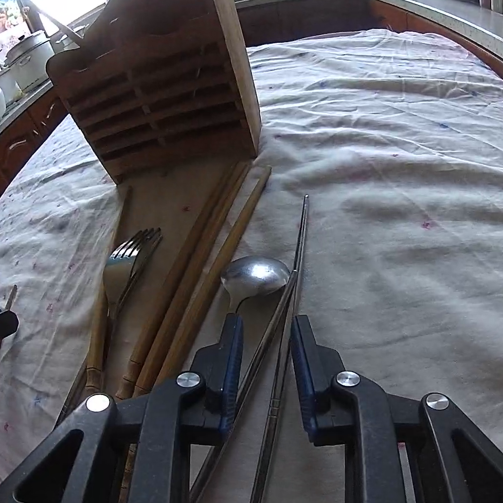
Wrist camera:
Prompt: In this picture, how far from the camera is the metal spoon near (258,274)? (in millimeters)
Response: Roughly 149 mm

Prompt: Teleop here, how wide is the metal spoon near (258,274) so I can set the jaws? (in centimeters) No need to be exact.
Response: Roughly 3 cm

